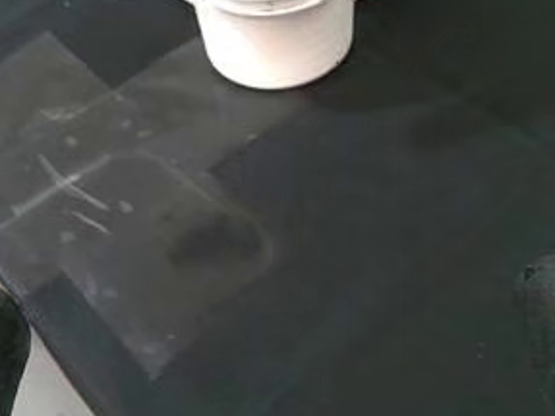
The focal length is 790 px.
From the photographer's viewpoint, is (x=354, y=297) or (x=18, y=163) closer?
(x=354, y=297)

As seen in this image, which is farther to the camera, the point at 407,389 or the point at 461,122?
the point at 461,122

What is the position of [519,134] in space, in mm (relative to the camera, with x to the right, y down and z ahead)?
(81, -25, 274)

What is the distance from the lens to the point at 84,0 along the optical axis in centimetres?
35.1

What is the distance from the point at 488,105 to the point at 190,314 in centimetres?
12.7

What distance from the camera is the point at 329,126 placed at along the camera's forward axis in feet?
0.94

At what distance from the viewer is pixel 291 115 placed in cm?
29.2

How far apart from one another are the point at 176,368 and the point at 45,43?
0.17 meters

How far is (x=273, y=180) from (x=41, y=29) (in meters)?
0.14

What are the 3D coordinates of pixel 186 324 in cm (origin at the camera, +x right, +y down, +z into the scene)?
(-2.8, 3.6, 24.6)

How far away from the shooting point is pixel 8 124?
311mm

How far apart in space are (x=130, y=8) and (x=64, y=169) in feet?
0.29

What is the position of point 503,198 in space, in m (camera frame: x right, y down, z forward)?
(0.072, -0.003, 0.259)

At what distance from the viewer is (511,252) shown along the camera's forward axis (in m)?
0.25

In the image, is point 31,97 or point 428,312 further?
point 31,97

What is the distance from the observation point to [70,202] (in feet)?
0.93

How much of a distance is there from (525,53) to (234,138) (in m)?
0.11

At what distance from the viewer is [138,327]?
0.814ft

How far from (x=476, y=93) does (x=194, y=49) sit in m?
0.11

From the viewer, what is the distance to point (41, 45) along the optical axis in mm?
337

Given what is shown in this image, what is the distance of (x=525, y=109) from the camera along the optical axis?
0.28 metres
